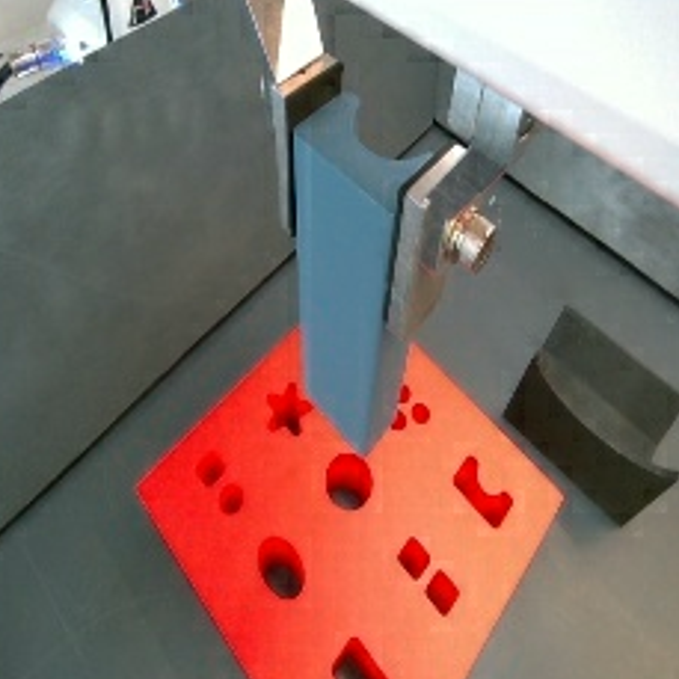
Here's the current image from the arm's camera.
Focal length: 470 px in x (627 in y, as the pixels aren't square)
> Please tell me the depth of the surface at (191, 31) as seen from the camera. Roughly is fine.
15 inches
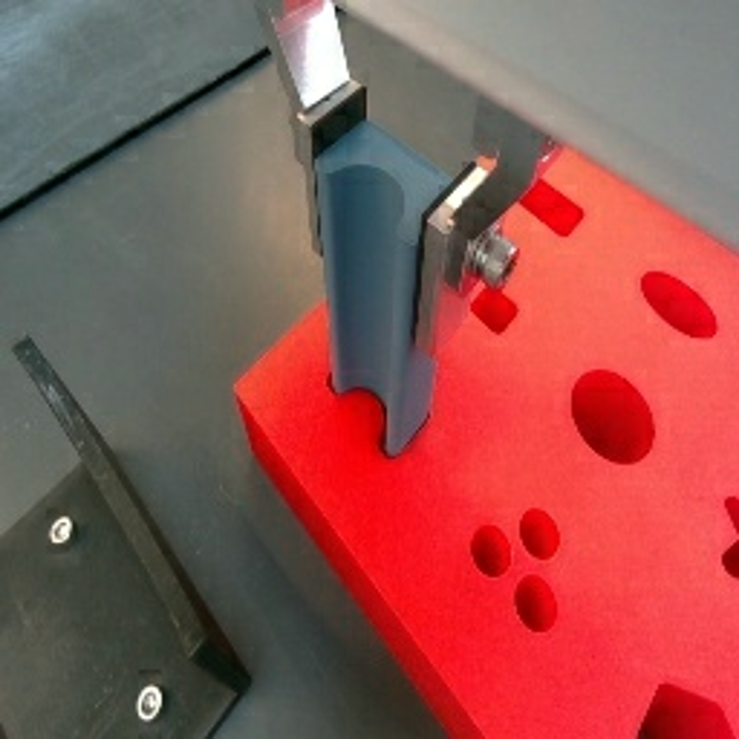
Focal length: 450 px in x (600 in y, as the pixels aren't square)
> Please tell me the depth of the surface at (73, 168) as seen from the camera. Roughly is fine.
13 inches
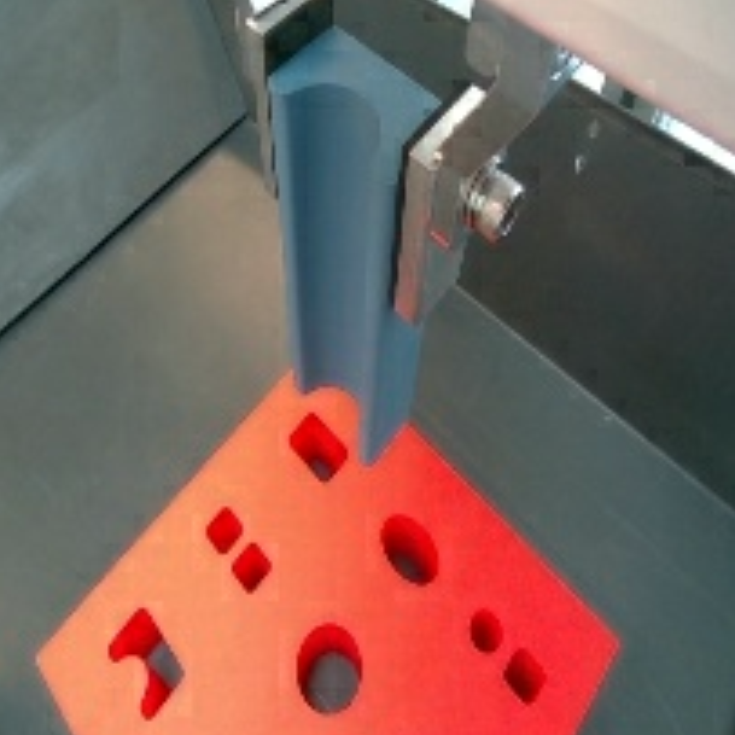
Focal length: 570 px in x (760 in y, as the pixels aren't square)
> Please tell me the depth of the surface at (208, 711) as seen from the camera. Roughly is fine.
12 inches
